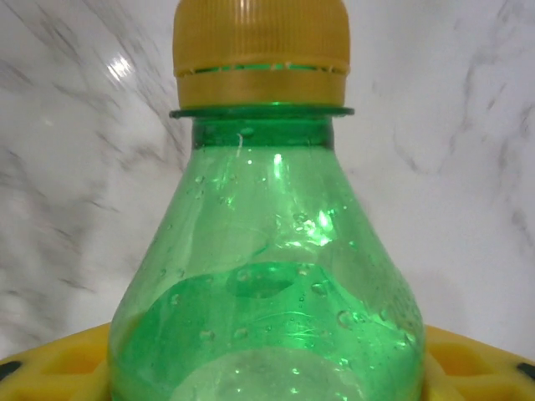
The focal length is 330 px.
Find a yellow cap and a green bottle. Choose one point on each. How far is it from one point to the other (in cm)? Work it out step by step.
Yellow cap: pixel (261, 50), depth: about 6.2 cm
Green bottle: pixel (267, 285), depth: about 5.8 cm
Difference in the image plane: about 4.3 cm
Depth difference = 6.2 - 5.8 = 0.4 cm
Straight-line distance = sqrt(difference in the image plane^2 + depth difference^2) = sqrt(4.3^2 + 0.4^2) = 4.3 cm
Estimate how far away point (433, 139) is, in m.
0.161
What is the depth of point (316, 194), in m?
0.066
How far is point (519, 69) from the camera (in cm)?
16.2
